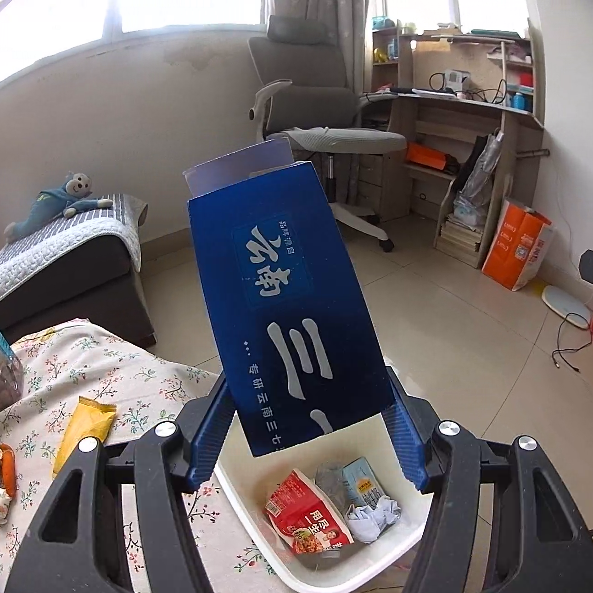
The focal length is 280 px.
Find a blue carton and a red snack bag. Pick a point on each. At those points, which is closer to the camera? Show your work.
Blue carton: pixel (291, 324), depth ≈ 9.6 cm
Red snack bag: pixel (304, 517), depth ≈ 31.9 cm
Comparison: 9.6 < 31.9
Answer: blue carton
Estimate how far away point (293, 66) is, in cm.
93.0
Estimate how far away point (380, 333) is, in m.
0.771
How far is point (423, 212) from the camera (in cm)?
154.7
